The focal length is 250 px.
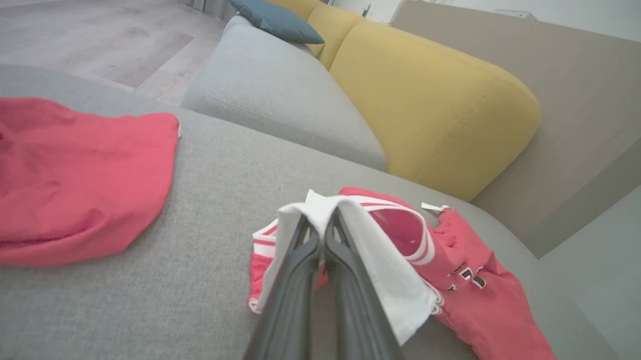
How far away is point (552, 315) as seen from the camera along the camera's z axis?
374 millimetres

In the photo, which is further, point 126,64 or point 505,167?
point 126,64

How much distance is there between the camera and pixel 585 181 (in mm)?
588

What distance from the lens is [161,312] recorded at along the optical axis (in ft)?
0.50

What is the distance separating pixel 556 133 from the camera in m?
0.67

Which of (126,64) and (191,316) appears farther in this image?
(126,64)

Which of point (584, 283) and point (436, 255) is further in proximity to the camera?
point (584, 283)

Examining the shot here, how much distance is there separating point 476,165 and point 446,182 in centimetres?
9.4

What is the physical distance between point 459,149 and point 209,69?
0.69 meters

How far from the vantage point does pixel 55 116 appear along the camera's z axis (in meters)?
0.21

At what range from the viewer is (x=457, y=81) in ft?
2.08

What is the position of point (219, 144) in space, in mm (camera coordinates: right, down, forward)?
(-131, -60, 316)

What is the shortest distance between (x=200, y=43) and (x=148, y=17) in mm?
436

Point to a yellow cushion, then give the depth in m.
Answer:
(431, 100), 0.689 m

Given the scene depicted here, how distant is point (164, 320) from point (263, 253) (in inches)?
3.16

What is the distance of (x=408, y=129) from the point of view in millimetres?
741

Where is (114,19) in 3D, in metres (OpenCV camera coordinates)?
(-1.317, -1.100, 1.476)

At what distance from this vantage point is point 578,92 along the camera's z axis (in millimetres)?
638
